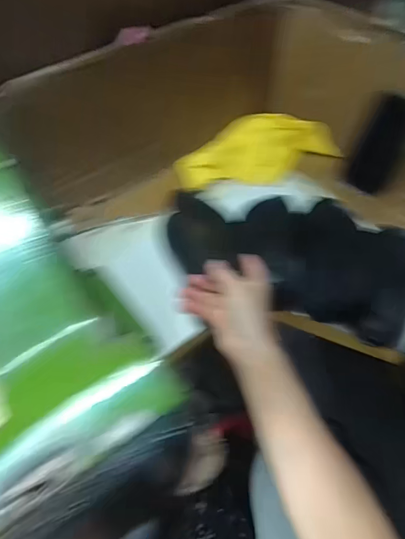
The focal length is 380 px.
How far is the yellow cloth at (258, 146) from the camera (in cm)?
77.3
